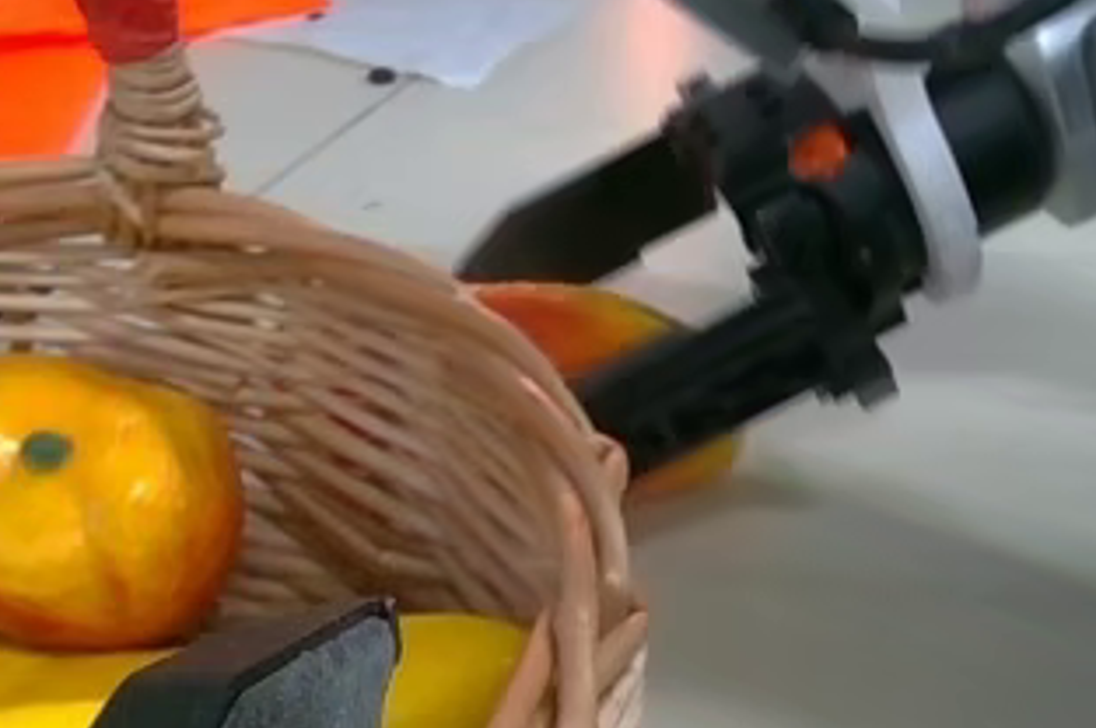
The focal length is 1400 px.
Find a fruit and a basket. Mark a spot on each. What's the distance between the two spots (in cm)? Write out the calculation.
Fruit: at (57, 495), depth ≈ 21.9 cm
Basket: at (425, 467), depth ≈ 23.3 cm
Offset across the image ≈ 5.6 cm
Depth offset = 23.3 − 21.9 = 1.4 cm
Distance = √(offset across the image² + depth offset²) = √(5.6² + 1.4²) = 5.8 cm
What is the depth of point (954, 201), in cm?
29.2
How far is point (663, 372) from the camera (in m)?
0.293
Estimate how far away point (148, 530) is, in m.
0.225
